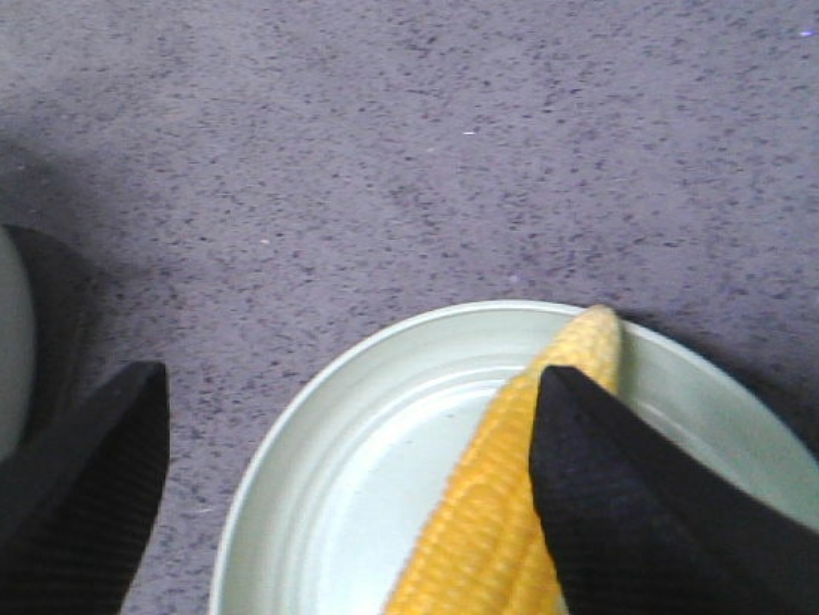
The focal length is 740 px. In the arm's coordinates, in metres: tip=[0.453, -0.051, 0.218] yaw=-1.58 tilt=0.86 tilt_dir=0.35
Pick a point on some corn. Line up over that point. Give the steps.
Corn: at (480, 562)
Going straight down, the gripper lands at: (489, 484)
Gap right in the picture: about -0.003 m
Gap up in the picture: about -0.020 m
Picture right, in the arm's axes = (cos(yaw), sin(yaw)) = (cos(-1.58), sin(-1.58)) = (-0.009, -1.000)
Picture up, in the arm's axes = (-sin(yaw), cos(yaw)) = (1.000, -0.009)
Move = gap right * picture right + gap up * picture up = -0.003 * (-0.009, -1.000) + (-0.020) * (1.000, -0.009) = (-0.020, 0.003) m
Goal = tip + move = (0.453, -0.051) + (-0.020, 0.003) = (0.433, -0.048) m
Distance to move = sqrt((-0.020)^2 + 0.003^2) = 0.02022 m
Lined up already (within 0.02 m)? 0.02022 >= 0.02, so no
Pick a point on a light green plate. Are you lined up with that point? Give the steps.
Light green plate: at (344, 480)
Going straight down, the gripper lands at: (489, 484)
Gap right in the picture: about -0.060 m
Gap up in the picture: about 0.006 m
Picture right, in the arm's axes = (cos(yaw), sin(yaw)) = (cos(-1.58), sin(-1.58)) = (-0.009, -1.000)
Picture up, in the arm's axes = (-sin(yaw), cos(yaw)) = (1.000, -0.009)
Move = gap right * picture right + gap up * picture up = -0.060 * (-0.009, -1.000) + 0.006 * (1.000, -0.009) = (0.007, 0.060) m
Goal = tip + move = (0.453, -0.051) + (0.007, 0.060) = (0.460, 0.009) m
Distance to move = sqrt(0.007^2 + 0.060^2) = 0.060 m
Lined up (within 0.02 m)? 0.060 >= 0.02, so no
